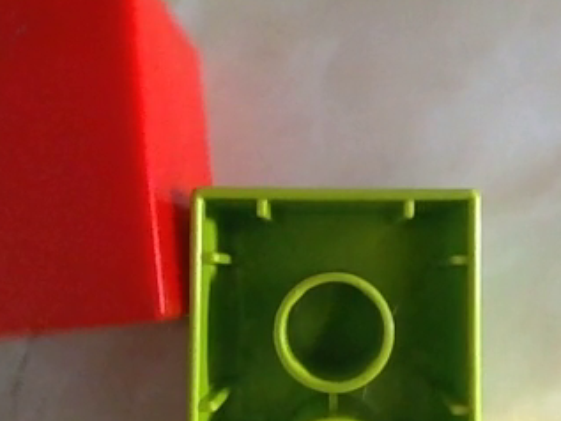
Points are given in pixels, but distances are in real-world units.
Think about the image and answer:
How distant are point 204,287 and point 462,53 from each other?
0.053 meters

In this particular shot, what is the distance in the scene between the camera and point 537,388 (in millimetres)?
94

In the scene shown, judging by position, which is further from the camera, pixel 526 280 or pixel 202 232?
pixel 526 280

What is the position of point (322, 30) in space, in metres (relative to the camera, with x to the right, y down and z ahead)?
(0.006, -0.026, 0.102)

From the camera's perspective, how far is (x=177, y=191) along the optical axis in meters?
0.082

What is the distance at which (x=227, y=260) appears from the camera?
0.079 metres

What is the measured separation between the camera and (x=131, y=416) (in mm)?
100

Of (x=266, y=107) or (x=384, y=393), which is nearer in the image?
(x=384, y=393)

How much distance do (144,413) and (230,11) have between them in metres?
0.060

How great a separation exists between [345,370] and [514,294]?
0.033 m

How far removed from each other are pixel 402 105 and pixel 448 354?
0.129ft

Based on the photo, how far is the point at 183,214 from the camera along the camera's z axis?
81 millimetres

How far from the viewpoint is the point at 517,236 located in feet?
0.315

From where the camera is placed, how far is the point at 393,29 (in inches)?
3.99

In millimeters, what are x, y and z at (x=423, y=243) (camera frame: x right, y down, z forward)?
(17, 4, 82)

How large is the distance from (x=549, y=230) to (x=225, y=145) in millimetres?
48

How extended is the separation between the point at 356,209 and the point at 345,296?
1.0cm

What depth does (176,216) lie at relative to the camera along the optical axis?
7.9 cm

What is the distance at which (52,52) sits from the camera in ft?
0.242

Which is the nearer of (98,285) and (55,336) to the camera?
(98,285)

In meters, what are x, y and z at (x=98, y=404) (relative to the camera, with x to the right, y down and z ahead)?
(-0.026, 0.028, 0.101)
